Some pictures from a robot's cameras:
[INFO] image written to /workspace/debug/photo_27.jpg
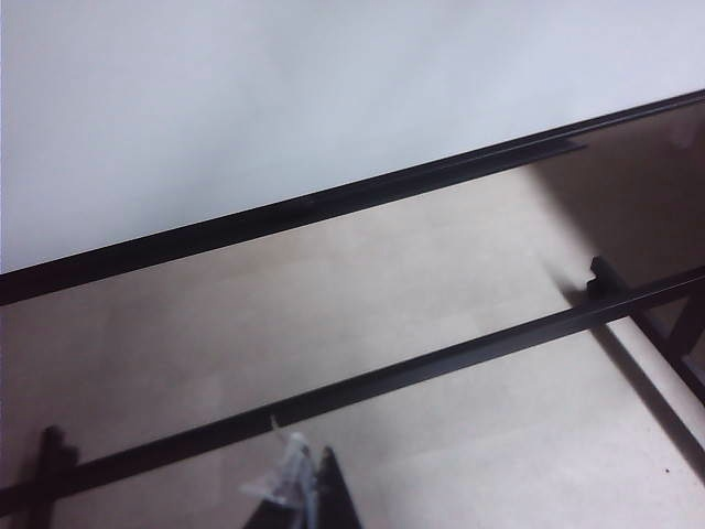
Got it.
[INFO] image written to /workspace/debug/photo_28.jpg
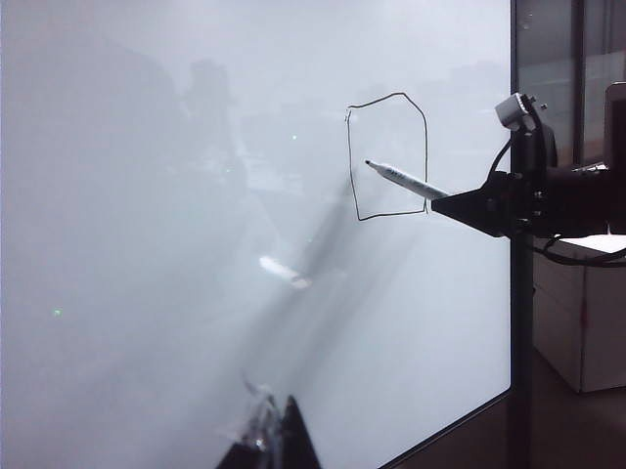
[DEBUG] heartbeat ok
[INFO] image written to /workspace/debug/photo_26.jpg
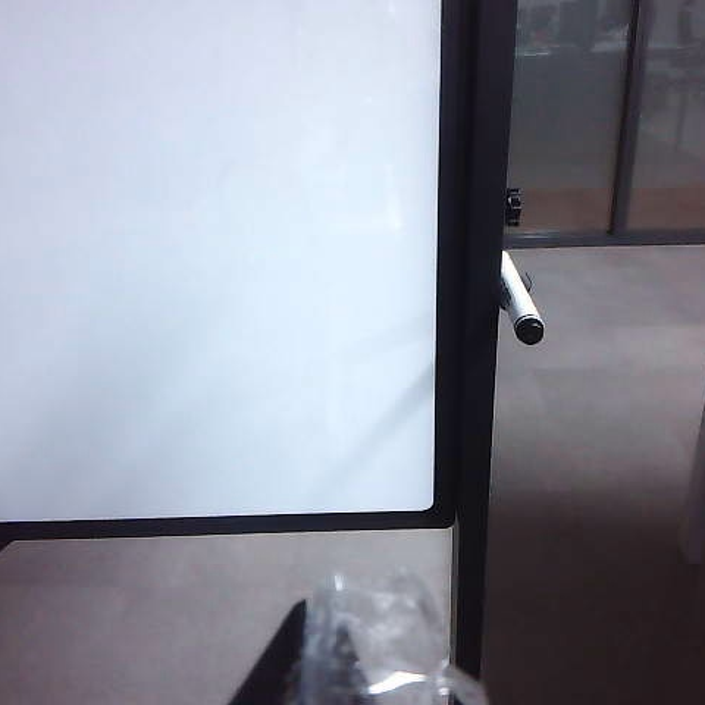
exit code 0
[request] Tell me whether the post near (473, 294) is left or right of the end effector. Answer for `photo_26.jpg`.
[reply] right
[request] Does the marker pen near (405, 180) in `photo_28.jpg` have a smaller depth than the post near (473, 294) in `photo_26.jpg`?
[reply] no
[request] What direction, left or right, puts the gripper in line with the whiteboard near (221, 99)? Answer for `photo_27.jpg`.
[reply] left
